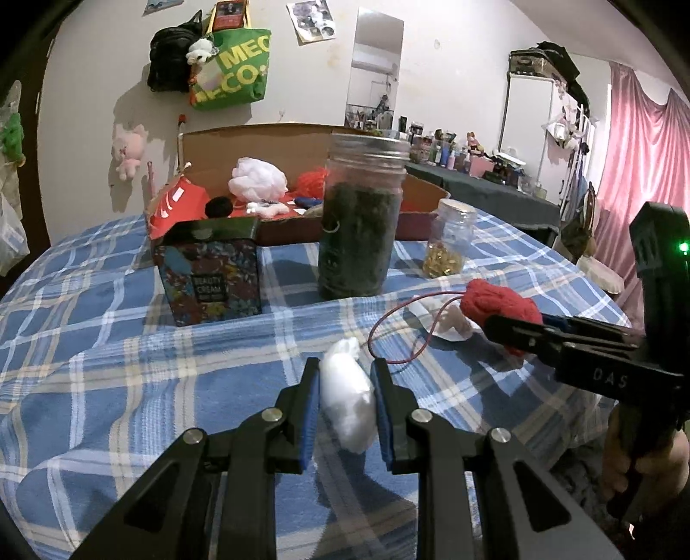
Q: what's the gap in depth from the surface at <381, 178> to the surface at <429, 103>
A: by 107.4 cm
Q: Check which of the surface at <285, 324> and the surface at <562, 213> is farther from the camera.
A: The surface at <562, 213>, I'd say.
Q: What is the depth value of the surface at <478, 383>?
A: Around 15.0 cm.
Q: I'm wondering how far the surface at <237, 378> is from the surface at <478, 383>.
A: I get 14.8 cm.
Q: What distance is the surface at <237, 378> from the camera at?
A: That's 13.8 cm.
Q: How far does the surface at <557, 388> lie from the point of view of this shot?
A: It's about 14.1 cm away.
